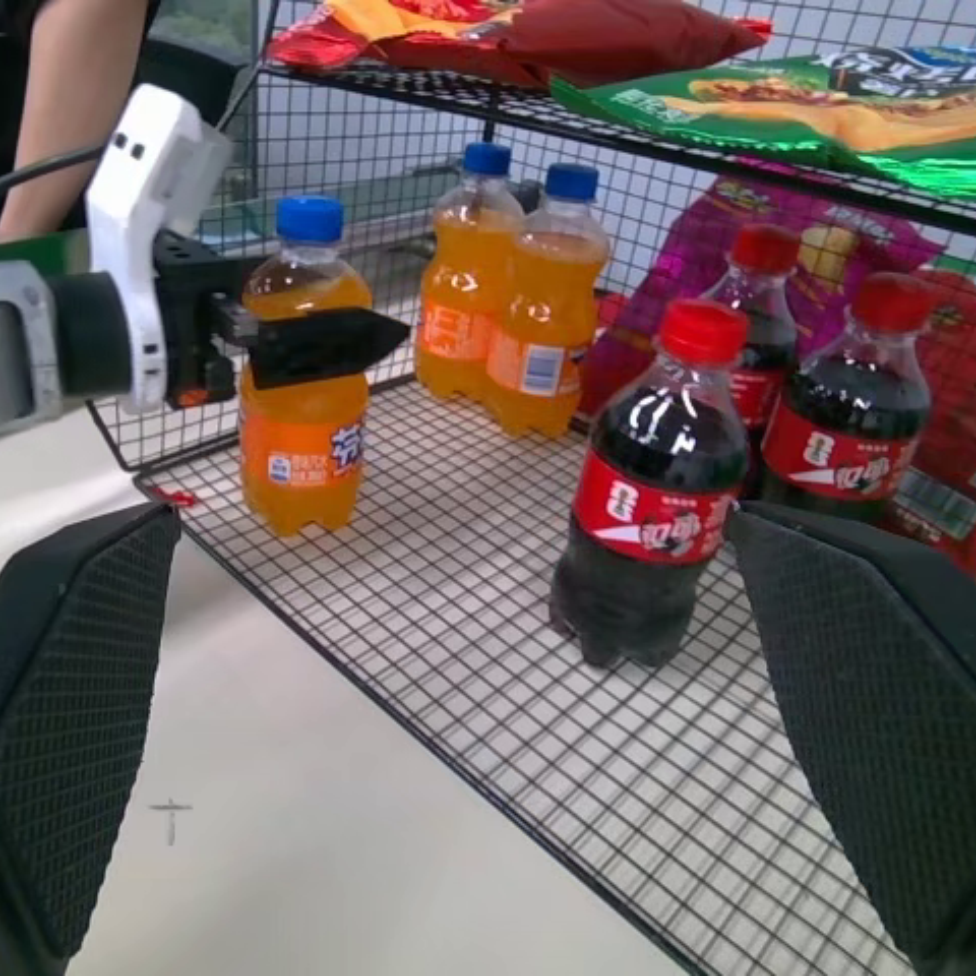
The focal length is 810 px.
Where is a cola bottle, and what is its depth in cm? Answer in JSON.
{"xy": [665, 456], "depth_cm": 29.5}
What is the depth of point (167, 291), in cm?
29.3
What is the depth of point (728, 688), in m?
0.352
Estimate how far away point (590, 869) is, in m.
0.273
